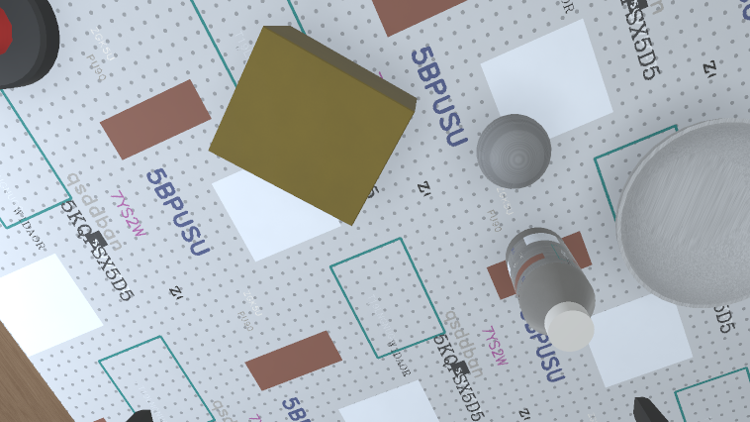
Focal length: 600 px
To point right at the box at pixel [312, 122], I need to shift 69 mm to the left and 11 mm up.
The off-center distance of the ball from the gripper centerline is 70 mm to the right.
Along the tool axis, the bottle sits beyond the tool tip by 270 mm.
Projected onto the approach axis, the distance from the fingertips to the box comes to 298 mm.
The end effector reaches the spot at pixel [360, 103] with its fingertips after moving 36 mm to the left, 24 mm up and 298 mm forward.
